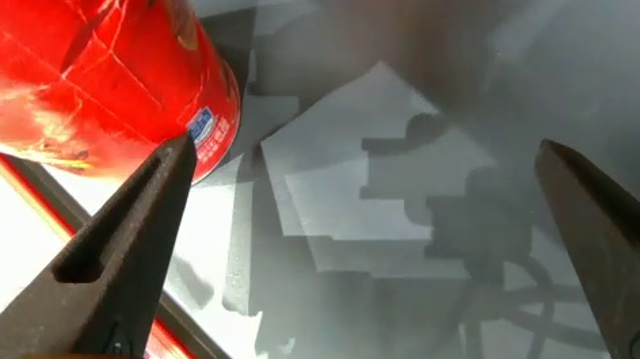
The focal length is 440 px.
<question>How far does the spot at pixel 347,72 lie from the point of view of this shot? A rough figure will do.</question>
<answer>199 millimeters</answer>
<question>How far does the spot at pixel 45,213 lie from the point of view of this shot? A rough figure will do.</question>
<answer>182 millimeters</answer>
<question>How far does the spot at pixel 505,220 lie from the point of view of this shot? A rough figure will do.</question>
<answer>187 millimeters</answer>
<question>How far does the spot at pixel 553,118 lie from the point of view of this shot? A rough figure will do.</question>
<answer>199 millimeters</answer>
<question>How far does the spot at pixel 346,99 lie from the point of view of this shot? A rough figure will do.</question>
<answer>196 millimeters</answer>
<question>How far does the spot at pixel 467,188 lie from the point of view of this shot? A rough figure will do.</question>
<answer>190 millimeters</answer>
